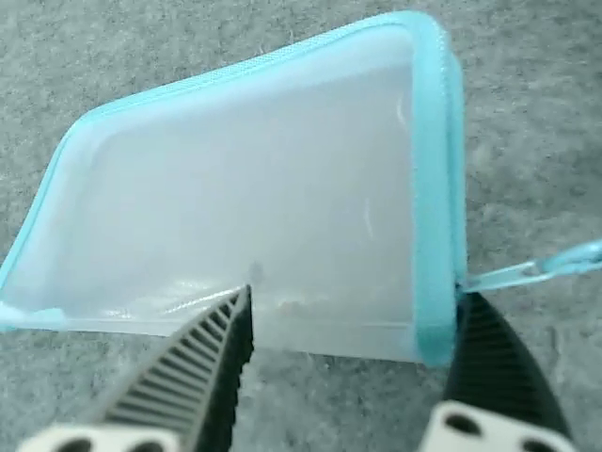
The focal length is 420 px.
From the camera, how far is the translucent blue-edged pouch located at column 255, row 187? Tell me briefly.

Approximately 212 mm.

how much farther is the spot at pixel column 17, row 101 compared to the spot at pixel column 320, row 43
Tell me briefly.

Just about 42 mm.

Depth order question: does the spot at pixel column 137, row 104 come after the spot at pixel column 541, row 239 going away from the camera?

yep

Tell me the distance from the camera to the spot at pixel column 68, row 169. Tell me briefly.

243 mm or so.

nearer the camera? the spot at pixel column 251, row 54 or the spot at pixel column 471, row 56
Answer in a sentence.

The spot at pixel column 471, row 56 is in front.

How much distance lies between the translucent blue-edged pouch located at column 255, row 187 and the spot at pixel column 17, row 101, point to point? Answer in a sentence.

I get 170 mm.

